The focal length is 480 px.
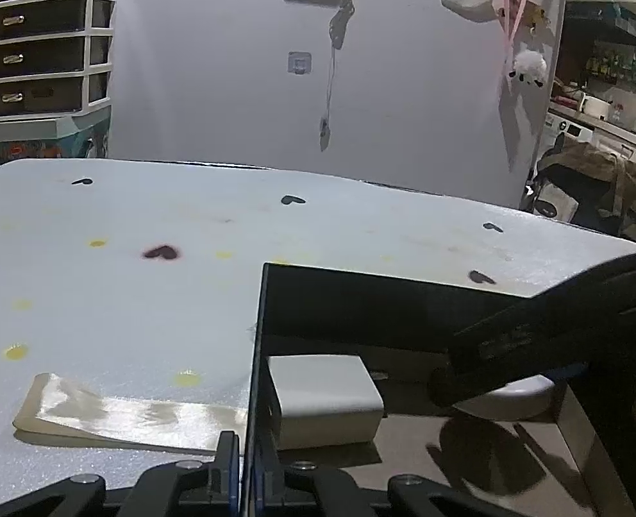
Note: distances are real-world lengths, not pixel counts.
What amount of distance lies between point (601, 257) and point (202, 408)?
0.580 meters

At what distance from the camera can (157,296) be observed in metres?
0.317

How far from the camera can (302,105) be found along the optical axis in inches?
45.14

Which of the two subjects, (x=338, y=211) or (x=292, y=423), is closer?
(x=292, y=423)

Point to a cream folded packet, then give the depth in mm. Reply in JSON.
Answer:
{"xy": [121, 419], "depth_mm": 207}

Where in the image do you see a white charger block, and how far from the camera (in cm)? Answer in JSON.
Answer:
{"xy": [323, 400], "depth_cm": 20.8}

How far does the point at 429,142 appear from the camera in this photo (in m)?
1.195

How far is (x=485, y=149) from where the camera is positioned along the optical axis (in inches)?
47.42

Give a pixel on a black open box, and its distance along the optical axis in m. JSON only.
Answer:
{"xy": [384, 301], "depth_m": 0.248}

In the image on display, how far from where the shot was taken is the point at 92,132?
100.8 cm

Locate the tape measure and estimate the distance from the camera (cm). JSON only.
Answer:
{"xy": [515, 397], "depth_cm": 20.4}

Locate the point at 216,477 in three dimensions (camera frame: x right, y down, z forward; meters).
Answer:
(-0.021, 0.046, 0.093)

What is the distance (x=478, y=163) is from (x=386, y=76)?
1.086 ft

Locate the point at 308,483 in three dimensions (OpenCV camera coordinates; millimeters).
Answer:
(-1, 47, 93)

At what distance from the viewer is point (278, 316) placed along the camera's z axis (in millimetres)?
245

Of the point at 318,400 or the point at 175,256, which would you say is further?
the point at 175,256

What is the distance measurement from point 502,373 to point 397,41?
1.100 meters

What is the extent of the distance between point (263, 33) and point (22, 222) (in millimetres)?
853

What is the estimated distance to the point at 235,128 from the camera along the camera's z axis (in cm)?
116.0

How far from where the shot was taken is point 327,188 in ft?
1.946
